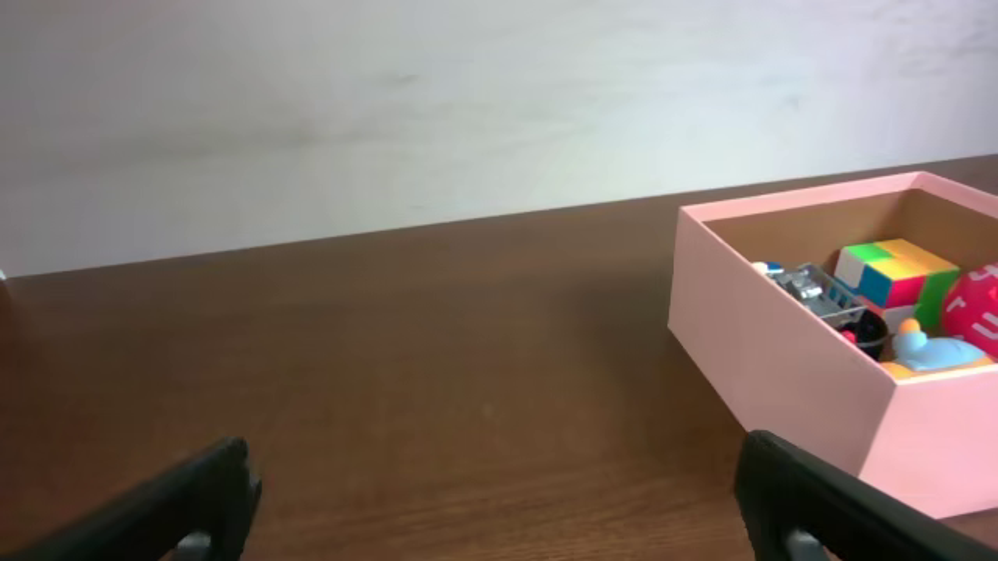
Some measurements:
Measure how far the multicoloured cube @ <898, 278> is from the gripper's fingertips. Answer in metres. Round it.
Roughly 0.37 metres.
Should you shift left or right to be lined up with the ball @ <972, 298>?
My answer: right.
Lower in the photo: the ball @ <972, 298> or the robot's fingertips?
The robot's fingertips are lower in the photo.
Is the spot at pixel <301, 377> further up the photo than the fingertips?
Yes.
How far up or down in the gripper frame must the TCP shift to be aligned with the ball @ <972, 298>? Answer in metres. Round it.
The TCP, moving up or down in the end effector's frame to center on the ball @ <972, 298>, needs to go 0.06 metres down.
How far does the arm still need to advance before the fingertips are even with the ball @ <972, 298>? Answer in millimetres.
About 183 millimetres along the axis.
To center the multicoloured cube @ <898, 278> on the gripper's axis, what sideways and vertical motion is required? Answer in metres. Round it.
Move 0.27 metres to the right and 0.08 metres down.
